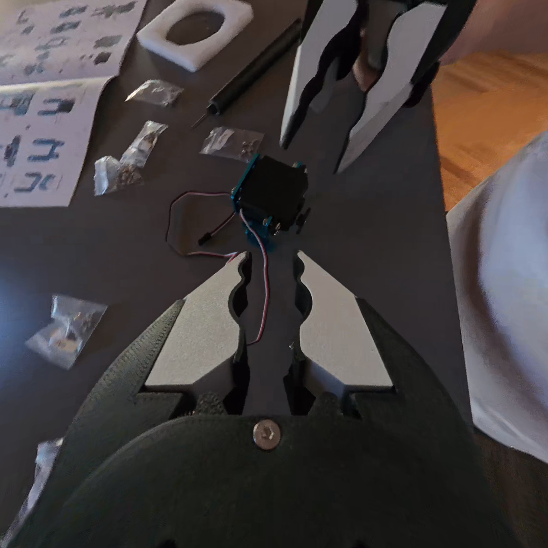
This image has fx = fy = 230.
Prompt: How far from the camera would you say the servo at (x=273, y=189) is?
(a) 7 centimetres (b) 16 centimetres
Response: b

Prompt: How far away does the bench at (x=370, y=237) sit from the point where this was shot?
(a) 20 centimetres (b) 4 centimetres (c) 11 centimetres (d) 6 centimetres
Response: a

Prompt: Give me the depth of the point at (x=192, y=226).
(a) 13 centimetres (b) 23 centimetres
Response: b

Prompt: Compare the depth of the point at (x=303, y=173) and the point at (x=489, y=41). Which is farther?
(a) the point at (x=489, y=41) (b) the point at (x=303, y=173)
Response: a

